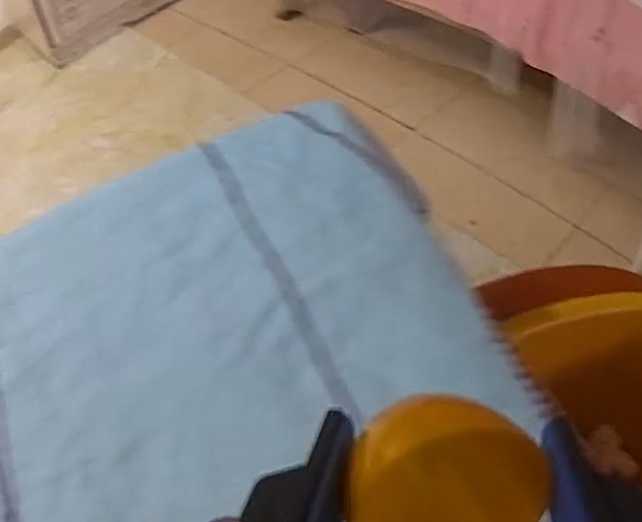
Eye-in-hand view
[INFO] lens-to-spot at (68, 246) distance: 0.31 m
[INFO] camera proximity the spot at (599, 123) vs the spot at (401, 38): the spot at (599, 123)
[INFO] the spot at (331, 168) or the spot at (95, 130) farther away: the spot at (95, 130)
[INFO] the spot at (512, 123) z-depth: 1.46 m
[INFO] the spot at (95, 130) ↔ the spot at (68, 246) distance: 1.53 m
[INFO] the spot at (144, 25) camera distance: 2.06 m
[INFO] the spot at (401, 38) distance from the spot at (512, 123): 0.47 m
